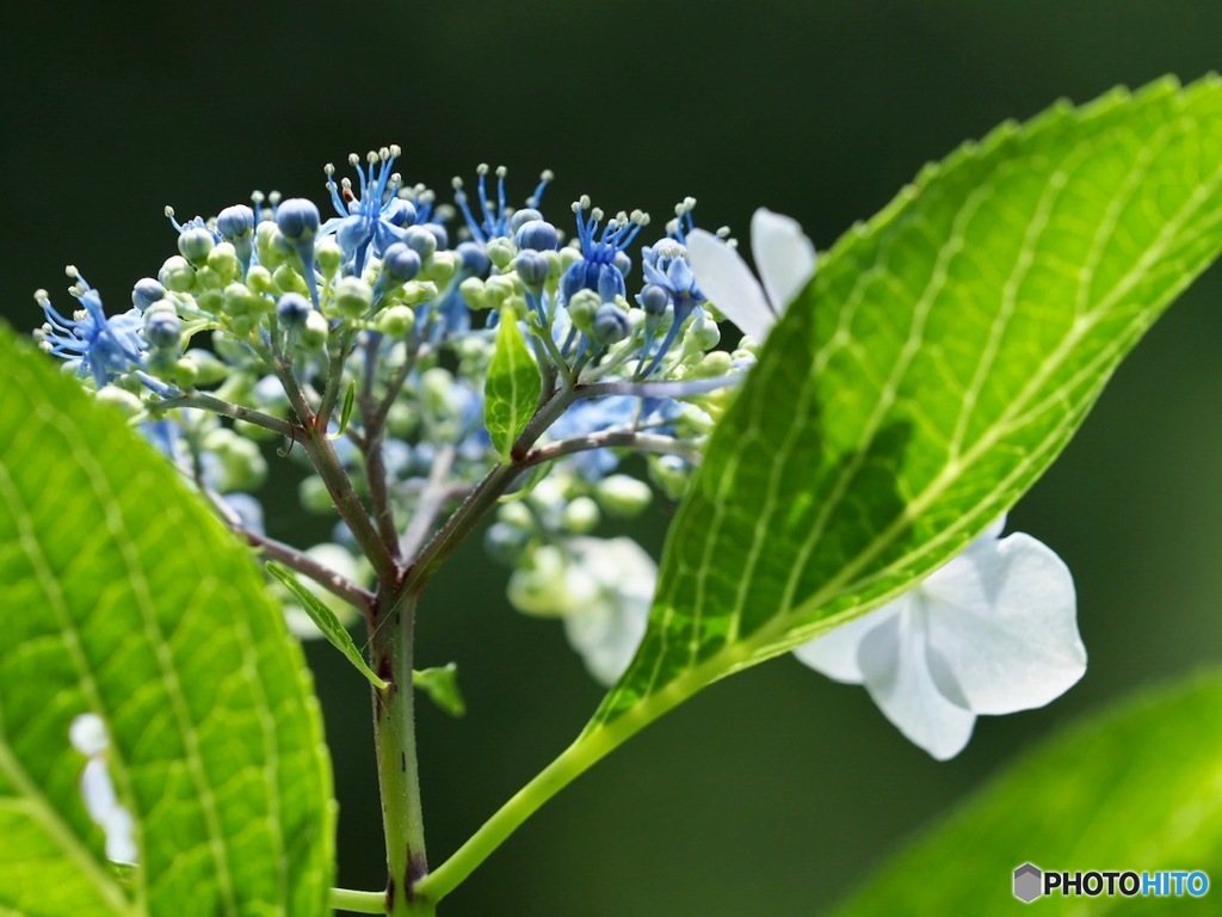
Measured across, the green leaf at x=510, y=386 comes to 0.005 metres.
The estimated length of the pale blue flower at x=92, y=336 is 0.011 metres.
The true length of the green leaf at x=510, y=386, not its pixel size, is 0.012 metres.
